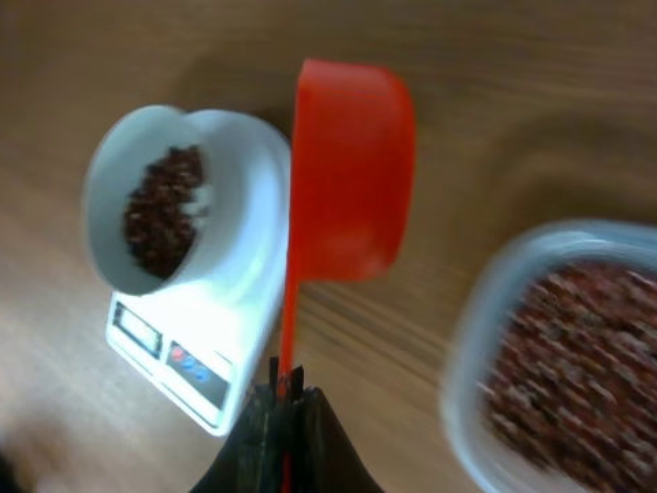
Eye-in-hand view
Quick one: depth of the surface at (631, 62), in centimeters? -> 23.2 cm
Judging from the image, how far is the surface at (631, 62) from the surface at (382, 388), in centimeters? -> 21.9 cm
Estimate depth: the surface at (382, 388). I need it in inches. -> 10.9 in
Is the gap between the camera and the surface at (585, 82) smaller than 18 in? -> yep
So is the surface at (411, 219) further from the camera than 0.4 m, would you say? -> nope
